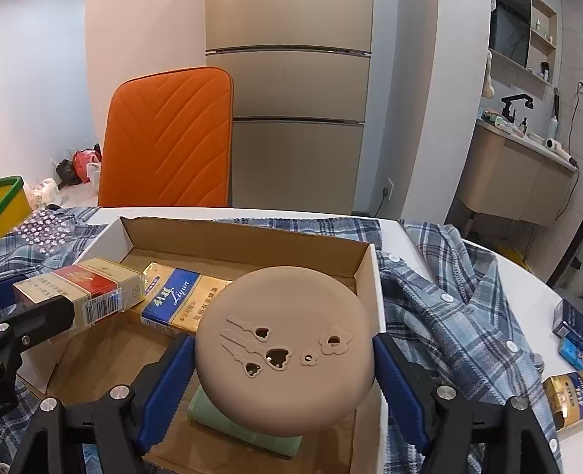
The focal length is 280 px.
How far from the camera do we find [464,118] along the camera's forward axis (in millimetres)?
840

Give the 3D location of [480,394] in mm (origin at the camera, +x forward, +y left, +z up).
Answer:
(118, -117, -92)

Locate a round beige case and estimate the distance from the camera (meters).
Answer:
[284, 350], 0.101 meters

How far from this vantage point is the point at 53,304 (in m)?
0.095

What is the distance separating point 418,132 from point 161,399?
3.635 ft

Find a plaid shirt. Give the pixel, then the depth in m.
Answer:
[441,310], 0.179 m

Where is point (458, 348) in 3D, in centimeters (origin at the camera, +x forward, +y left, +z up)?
(14.7, -11.2, -7.1)

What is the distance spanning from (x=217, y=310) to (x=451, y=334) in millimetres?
154

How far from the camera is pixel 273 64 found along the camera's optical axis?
28.65 inches

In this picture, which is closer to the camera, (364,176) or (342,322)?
(342,322)

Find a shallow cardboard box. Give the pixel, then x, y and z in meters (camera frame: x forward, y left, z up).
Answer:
(240,238), at (0.229, 0.043, -0.001)

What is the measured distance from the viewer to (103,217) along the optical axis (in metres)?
0.315

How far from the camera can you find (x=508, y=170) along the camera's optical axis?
3.007ft

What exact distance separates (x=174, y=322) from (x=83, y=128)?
10.772 ft

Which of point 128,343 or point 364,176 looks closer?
point 128,343

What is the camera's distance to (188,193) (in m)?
0.505

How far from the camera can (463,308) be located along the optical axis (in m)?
0.190

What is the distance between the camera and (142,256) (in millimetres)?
242

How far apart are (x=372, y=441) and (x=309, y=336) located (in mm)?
68

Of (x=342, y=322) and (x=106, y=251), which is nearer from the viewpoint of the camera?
(x=342, y=322)
